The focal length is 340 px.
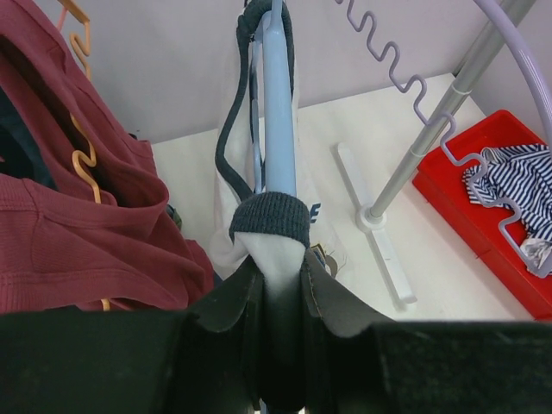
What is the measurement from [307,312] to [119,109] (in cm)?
67.2

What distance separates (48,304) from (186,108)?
1.921 ft

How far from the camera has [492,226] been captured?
71.0 cm

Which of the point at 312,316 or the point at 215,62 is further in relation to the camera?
the point at 215,62

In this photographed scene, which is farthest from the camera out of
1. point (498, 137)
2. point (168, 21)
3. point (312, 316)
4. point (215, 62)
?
point (498, 137)

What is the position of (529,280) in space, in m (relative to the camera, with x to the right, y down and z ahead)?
(0.435, 0.128, 0.582)

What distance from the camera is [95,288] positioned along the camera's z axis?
211mm

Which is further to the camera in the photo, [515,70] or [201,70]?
[515,70]

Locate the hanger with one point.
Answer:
(277, 130)

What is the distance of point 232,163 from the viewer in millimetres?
172

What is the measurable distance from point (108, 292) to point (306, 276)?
0.176 meters

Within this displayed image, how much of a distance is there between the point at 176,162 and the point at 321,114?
0.358 m

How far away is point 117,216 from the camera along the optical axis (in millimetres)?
268

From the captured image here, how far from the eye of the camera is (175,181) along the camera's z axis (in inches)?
27.47

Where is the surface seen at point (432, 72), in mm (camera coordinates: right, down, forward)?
(411, -364, 903)

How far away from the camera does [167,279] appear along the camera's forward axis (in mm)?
345

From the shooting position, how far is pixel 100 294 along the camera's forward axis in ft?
0.707

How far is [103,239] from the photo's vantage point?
0.797ft
